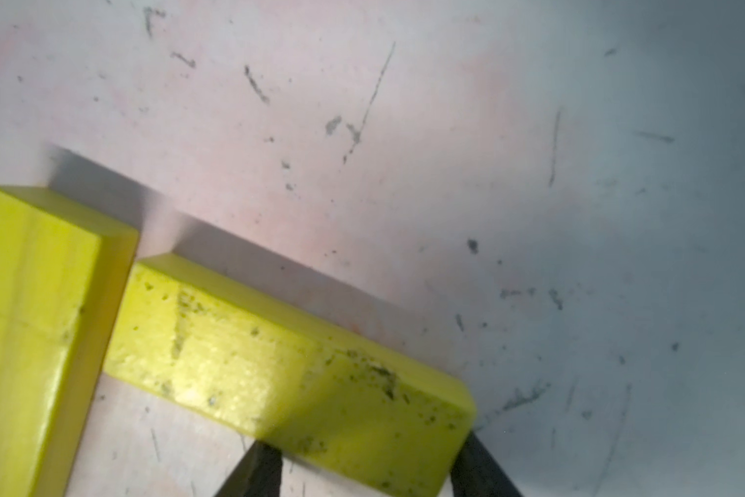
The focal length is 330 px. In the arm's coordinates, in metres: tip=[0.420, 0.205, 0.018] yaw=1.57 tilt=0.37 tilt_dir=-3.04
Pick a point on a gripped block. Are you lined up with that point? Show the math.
Gripped block: pixel (289, 374)
Spot straight below the gripper: (358, 441)
Gap right in the image: about -0.015 m
Gap up in the image: about 0.025 m
Image right, in the arm's axes = (cos(yaw), sin(yaw)) = (cos(1.57), sin(1.57)) = (0.001, 1.000)
Image up, in the arm's axes = (-sin(yaw), cos(yaw)) = (-1.000, 0.001)
Move = gap right * image right + gap up * image up = -0.015 * (0.001, 1.000) + 0.025 * (-1.000, 0.001) = (-0.025, -0.015) m
Goal = tip + move = (0.420, 0.205) + (-0.025, -0.015) = (0.395, 0.190) m
Distance to move = sqrt((-0.025)^2 + (-0.015)^2) = 0.029 m
Lined up (within 0.02 m)? 0.029 >= 0.02, so no
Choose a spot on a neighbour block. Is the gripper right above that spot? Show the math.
Neighbour block: pixel (18, 356)
Spot straight below the gripper: (358, 441)
Gap right in the image: about -0.086 m
Gap up in the image: about 0.026 m
Image right, in the arm's axes = (cos(yaw), sin(yaw)) = (cos(1.57), sin(1.57)) = (0.001, 1.000)
Image up, in the arm's axes = (-sin(yaw), cos(yaw)) = (-1.000, 0.001)
Move = gap right * image right + gap up * image up = -0.086 * (0.001, 1.000) + 0.026 * (-1.000, 0.001) = (-0.026, -0.086) m
Goal = tip + move = (0.420, 0.205) + (-0.026, -0.086) = (0.394, 0.119) m
Distance to move = sqrt((-0.026)^2 + (-0.086)^2) = 0.090 m
Lined up (within 0.02 m)? 0.090 >= 0.02, so no
